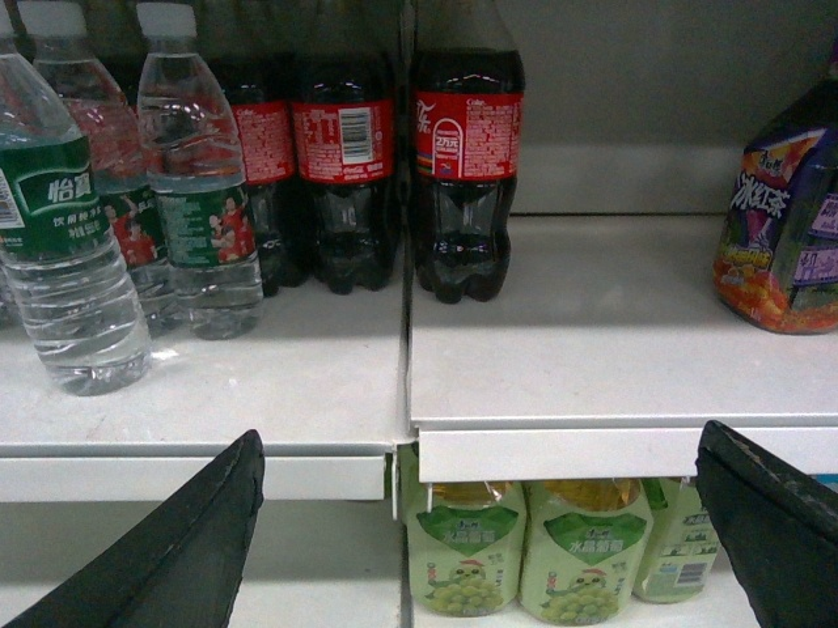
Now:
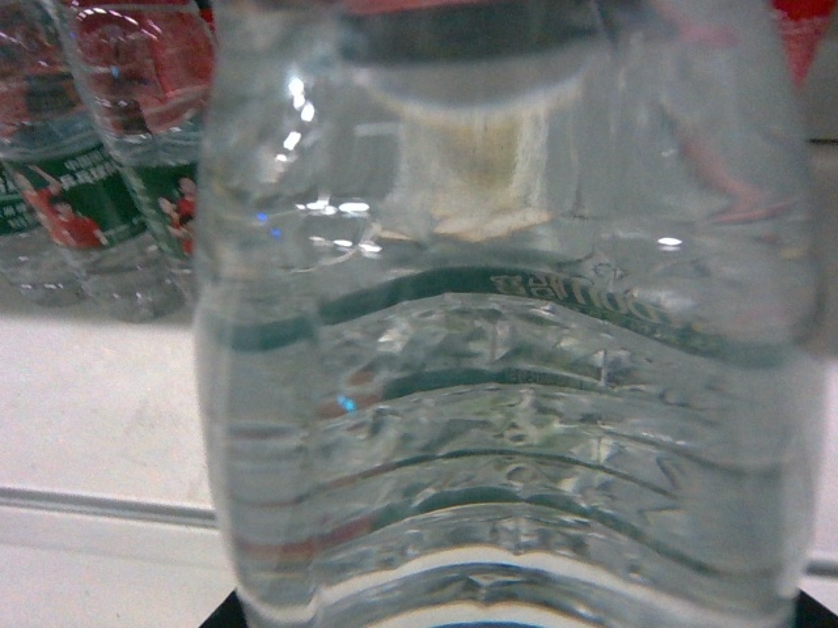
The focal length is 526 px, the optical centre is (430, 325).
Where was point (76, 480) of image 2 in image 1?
out of view
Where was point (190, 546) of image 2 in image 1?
[89, 471]
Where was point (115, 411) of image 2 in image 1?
[29, 389]
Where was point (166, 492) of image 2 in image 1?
[72, 434]
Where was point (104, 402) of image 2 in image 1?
[18, 384]
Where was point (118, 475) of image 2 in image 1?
[28, 427]
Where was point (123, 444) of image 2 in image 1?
[35, 408]
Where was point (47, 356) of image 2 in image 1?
out of view
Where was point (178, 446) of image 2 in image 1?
[85, 406]
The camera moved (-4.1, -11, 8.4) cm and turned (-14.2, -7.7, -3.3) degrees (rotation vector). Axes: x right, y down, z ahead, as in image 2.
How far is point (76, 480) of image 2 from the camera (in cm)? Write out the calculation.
Match in image 1: out of view, so can't triangulate
Estimated depth ≈ 26.4 cm
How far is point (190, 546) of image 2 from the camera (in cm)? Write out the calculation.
Match in image 1: (89, 471)
Lens distortion: small
With the camera's turn undone = (89, 471) rotated by (14.2, 7.7, 3.3) degrees = (187, 316)
Disparity in y = 316 − 546 = -230 px
Pixels from centre = 316 − 325 = -9 px
Depth = (focal length × move down − pixels from centre × move ahead) / disparity = (526 × (-11) − (-9) × 8.4) / (-230) = (-5786 − (-75.6)) / (-230) = -5710.4 / (-230) = 24.8 cm
